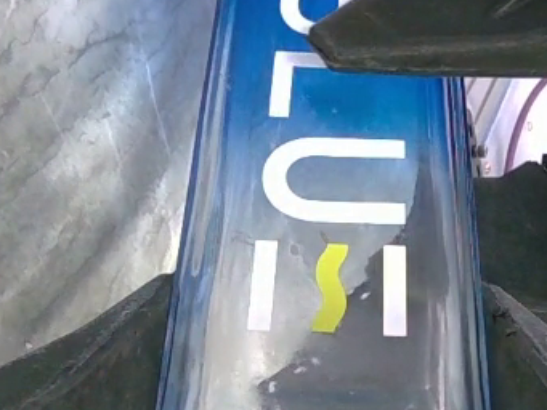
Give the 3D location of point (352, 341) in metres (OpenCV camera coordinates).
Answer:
(0.014, 0.025, 0.123)

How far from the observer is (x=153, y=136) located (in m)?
0.235

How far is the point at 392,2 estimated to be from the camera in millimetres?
139

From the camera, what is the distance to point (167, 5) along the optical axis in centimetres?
24.1

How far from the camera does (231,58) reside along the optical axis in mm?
161

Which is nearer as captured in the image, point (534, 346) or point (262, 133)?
point (534, 346)

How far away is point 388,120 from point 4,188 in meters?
0.104

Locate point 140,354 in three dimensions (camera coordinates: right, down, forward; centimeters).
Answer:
(-2.1, 2.4, 11.6)

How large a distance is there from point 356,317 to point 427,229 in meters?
0.023

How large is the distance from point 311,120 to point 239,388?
5.9 cm

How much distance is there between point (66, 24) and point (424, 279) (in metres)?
0.134

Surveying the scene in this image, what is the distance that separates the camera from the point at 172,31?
0.243m

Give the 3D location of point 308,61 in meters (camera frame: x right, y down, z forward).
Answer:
(0.008, -0.032, 0.157)

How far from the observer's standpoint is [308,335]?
0.407 feet

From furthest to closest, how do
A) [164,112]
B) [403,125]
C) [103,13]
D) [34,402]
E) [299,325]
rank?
[164,112]
[103,13]
[403,125]
[299,325]
[34,402]

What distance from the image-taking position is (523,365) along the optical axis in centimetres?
10.0

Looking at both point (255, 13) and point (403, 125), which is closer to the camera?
point (403, 125)

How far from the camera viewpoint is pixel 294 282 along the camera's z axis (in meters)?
0.130

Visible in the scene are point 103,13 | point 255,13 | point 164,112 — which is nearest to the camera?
point 255,13

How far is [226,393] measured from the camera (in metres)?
0.121

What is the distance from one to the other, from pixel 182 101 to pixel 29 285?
0.084m

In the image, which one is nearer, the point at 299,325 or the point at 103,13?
the point at 299,325

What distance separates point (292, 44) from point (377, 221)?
50 mm
